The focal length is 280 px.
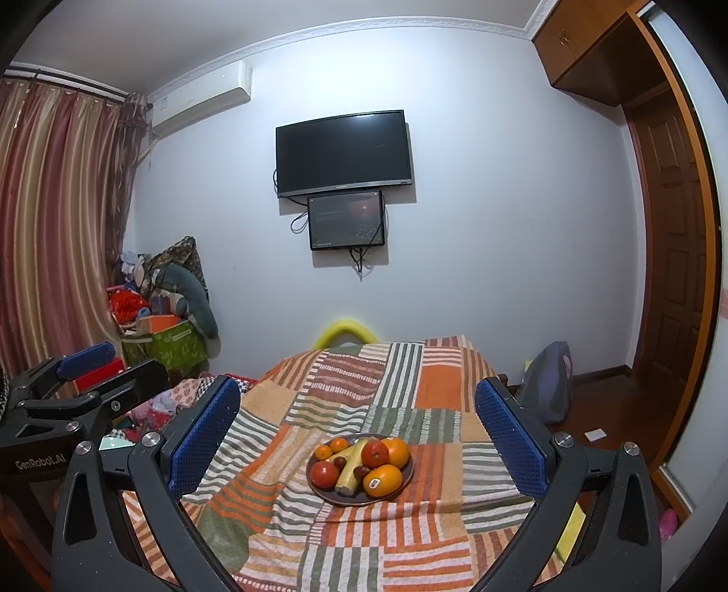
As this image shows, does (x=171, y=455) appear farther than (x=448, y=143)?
No

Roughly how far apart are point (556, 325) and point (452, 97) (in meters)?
1.486

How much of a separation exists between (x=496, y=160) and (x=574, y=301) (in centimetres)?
97.2

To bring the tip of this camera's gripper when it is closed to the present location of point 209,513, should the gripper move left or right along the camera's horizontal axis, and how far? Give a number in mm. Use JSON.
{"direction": "left", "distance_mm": 231}

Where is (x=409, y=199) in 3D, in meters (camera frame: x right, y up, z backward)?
(0.281, 0.535, -1.396)

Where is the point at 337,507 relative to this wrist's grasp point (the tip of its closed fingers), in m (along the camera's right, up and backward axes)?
(-0.030, -0.292, -0.231)

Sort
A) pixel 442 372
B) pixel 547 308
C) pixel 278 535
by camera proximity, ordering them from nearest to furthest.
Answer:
pixel 278 535 < pixel 442 372 < pixel 547 308

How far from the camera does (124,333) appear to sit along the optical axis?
1284 mm

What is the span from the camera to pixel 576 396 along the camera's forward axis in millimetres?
1336

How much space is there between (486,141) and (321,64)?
3.633 ft

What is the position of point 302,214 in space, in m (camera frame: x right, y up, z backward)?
(-0.293, 0.483, -1.489)

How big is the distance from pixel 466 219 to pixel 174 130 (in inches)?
83.63

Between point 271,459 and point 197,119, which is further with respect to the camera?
point 197,119

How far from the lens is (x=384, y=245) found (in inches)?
57.61

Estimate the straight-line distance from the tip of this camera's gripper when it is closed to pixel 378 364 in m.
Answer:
0.687

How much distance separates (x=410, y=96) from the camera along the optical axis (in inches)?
49.84

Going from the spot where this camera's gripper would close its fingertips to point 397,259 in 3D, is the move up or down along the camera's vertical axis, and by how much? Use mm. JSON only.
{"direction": "up", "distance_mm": 257}

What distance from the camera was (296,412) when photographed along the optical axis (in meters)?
0.635

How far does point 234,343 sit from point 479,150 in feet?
6.219

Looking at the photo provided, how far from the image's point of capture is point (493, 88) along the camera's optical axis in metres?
1.167

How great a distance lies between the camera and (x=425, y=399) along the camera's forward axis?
2.121ft

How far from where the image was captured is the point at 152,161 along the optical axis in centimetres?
155.0

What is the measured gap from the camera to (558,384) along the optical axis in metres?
1.159

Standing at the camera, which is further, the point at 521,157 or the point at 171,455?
the point at 521,157

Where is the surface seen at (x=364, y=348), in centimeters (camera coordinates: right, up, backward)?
(2.6, -14.4, -86.6)

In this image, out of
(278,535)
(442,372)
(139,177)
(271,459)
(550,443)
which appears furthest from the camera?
(139,177)

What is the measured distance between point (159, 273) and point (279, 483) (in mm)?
1597
